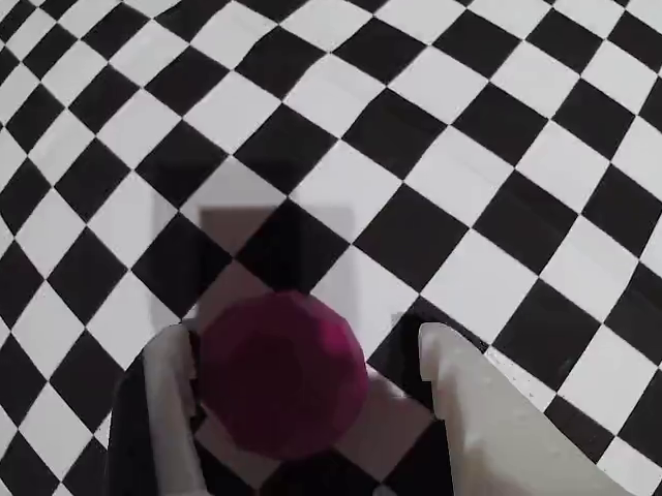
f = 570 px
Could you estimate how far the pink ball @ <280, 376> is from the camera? 0.100 meters
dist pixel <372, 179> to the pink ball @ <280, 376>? 0.059 meters
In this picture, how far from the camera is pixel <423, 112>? 0.146 meters
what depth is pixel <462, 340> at 0.109 meters
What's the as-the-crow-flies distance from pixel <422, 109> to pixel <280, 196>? 0.044 meters
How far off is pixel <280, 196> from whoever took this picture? 0.139 meters
